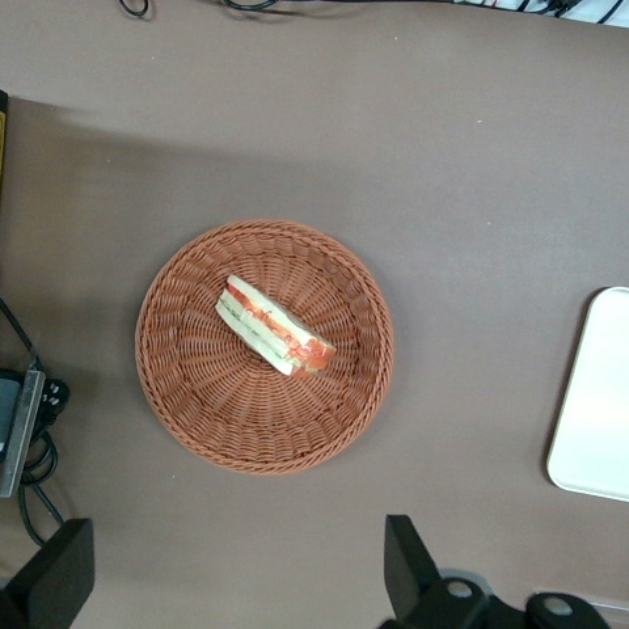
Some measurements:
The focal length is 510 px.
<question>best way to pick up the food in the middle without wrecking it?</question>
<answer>Grip it lightly across its narrow sides and lift slowly so it doesn't get squashed.</answer>
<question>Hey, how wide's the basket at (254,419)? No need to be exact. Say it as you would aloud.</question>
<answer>Twenty-nine centimetres</answer>
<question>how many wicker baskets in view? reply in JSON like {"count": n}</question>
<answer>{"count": 1}</answer>
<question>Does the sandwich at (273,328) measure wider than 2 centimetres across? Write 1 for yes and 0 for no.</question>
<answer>1</answer>
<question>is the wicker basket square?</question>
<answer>No, it's round.</answer>
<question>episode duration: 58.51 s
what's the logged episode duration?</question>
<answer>The episode duration is 58.51 s.</answer>
